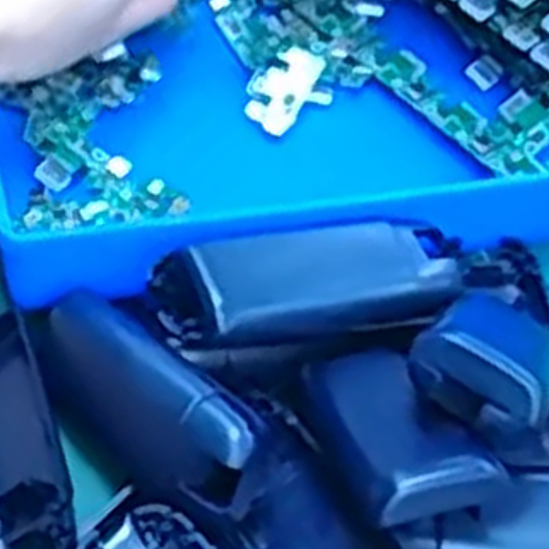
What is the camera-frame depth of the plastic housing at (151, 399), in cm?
43.9
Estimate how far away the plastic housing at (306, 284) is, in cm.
46.2
